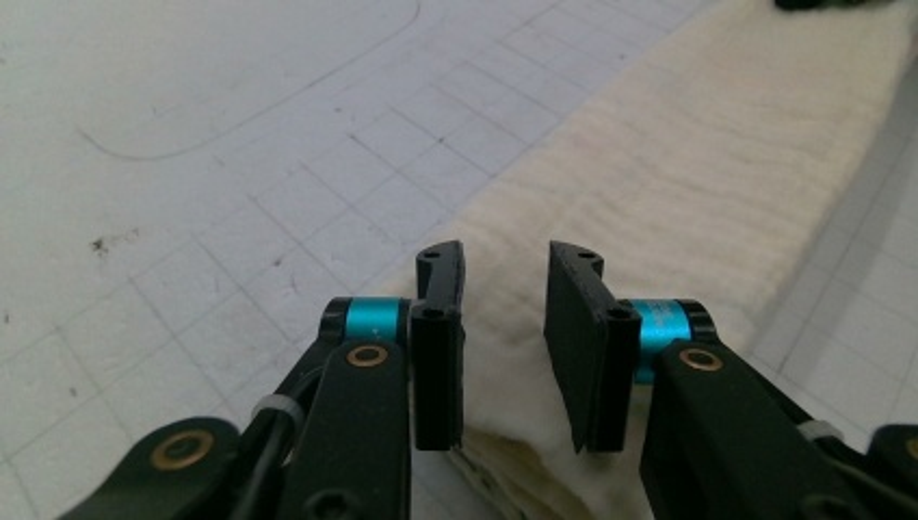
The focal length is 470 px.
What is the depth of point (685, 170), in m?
0.151
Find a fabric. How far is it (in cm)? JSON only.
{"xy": [689, 176], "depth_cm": 14.8}
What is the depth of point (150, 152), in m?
0.157
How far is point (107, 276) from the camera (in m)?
0.131
